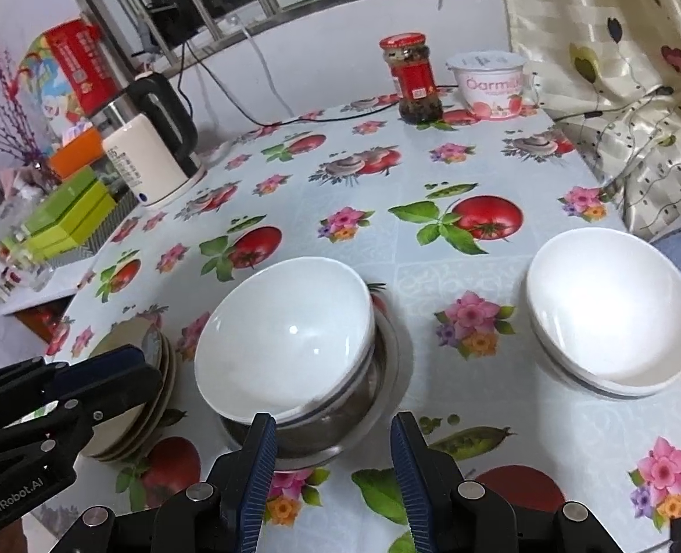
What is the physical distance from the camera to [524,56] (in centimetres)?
50.2

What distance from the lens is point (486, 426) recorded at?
0.612ft

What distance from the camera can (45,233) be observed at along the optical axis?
0.593 m

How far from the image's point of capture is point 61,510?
0.223 m

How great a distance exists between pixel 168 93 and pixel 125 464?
53.5 cm

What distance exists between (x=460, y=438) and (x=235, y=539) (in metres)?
0.165

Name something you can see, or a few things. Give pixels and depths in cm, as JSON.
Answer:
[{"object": "yogurt tub", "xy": [491, 86], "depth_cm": 40.6}, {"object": "steel bowl", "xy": [378, 394], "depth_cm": 20.0}]

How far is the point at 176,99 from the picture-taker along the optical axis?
1.626 ft

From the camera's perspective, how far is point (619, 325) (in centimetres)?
17.8

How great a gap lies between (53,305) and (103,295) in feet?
2.522

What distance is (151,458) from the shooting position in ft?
0.795

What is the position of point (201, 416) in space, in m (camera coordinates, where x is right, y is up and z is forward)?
(-0.113, -0.110, 0.257)

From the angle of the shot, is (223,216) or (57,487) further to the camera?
(223,216)

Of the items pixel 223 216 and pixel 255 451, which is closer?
pixel 255 451

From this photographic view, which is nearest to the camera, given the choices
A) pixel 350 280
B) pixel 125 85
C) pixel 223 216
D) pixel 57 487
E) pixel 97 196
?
pixel 57 487

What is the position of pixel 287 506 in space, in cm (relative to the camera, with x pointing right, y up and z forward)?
(-3.3, -14.2, 18.8)

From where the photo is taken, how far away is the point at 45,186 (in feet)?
2.690

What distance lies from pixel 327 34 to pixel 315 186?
43.9cm
